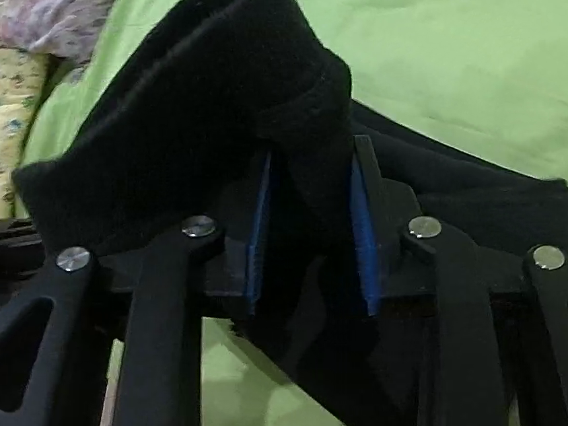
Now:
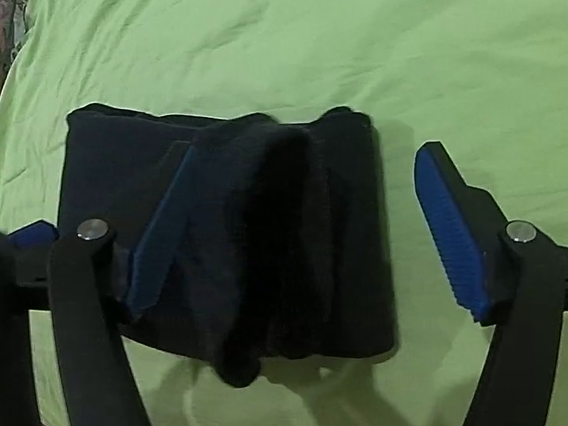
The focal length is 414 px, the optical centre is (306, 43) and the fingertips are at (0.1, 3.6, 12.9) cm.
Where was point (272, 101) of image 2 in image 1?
[456, 115]
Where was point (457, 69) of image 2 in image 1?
out of view
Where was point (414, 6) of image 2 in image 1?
out of view
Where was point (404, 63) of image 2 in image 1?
out of view
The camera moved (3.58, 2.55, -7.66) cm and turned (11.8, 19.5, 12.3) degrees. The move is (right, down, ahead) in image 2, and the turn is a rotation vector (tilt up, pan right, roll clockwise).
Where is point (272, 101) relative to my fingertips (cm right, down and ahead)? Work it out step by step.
In image 1: (456, 115)
Lens distortion: small
With the camera's turn undone = (456, 115) rotated by (-11.8, -19.5, -12.3) degrees = (334, 180)
Parallax in y = 180 - 101 = 79 px
Pixels from centre = 180 - 43 = 137 px
Depth = (focal length * move down - pixels from centre * move ahead) / parallax = (414 * 2.55 - 137 * (-7.66)) / 79 = (1055.7 - (-1049.42)) / 79 = 2105.12 / 79 = 26.6 cm
Right of the camera = (x - centre x) * depth / focal length = (272 - 306) * 26.6 / 414 = -2.2 cm
Down from the camera = (y - centre y) * depth / focal length = (101 - 43) * 26.6 / 414 = 3.7 cm
From the fingertips = (right, down, depth) - fingertips = (-2.2, 3.7, 26.6) - (0.1, 3.6, 12.9) = (-2.3, 0.1, 13.7) cm
Between the fingers? no
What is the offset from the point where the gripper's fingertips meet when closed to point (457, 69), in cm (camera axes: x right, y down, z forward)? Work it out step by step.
In image 1: out of view, so can't triangulate
Depth ~ 20.4 cm
Right of the camera ~ 7.8 cm
Down from the camera ~ 1.3 cm
From the fingertips = (right, down, depth) - fingertips = (7.8, 1.3, 20.4) - (0.1, 3.6, 12.9) = (7.7, -2.3, 7.5) cm
Between the fingers? no
